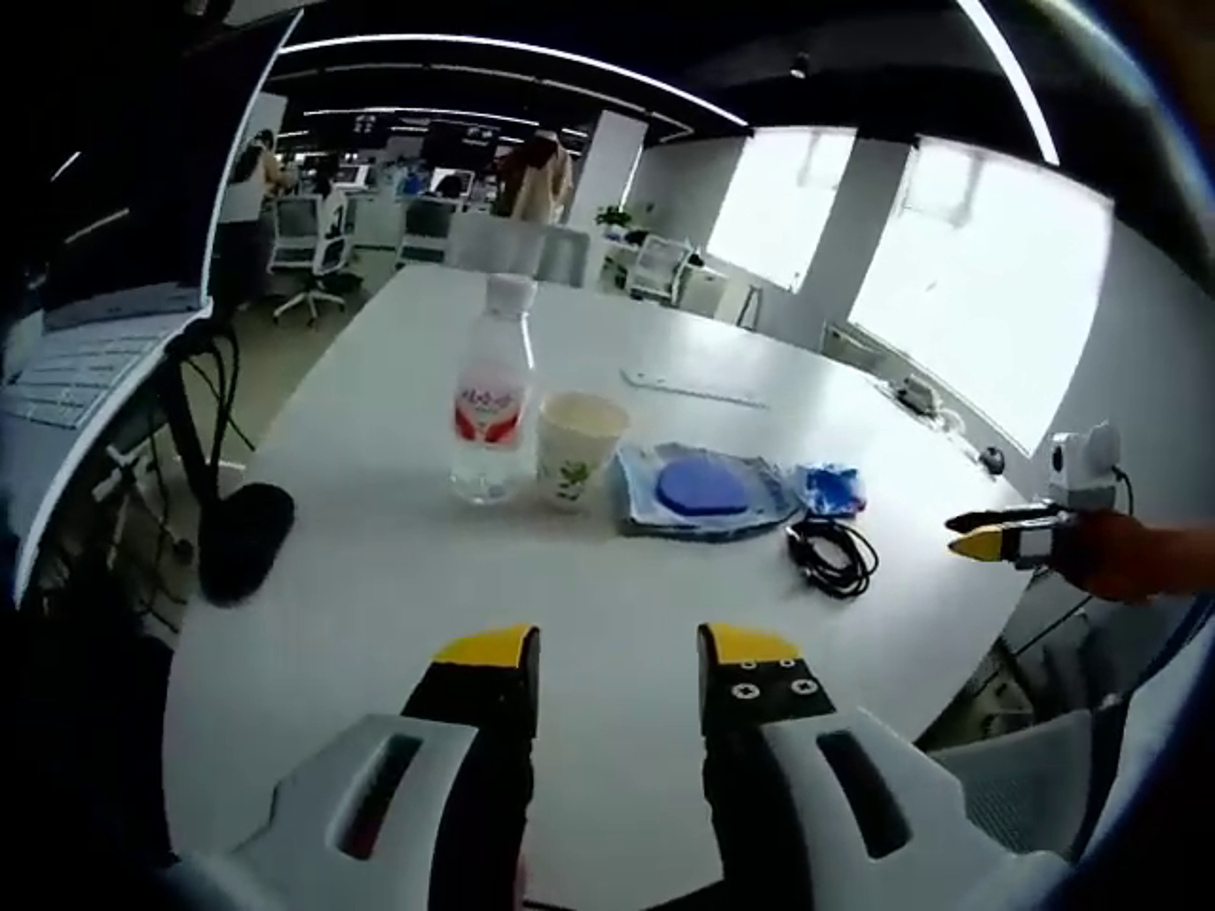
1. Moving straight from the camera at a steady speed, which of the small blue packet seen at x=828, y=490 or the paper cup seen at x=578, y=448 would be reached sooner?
the paper cup
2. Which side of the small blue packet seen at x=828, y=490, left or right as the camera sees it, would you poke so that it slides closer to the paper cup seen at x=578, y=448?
right
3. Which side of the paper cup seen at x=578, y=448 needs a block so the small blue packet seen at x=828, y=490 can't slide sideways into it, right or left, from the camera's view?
right
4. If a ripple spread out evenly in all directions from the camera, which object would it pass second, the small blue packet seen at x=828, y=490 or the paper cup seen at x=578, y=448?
the small blue packet
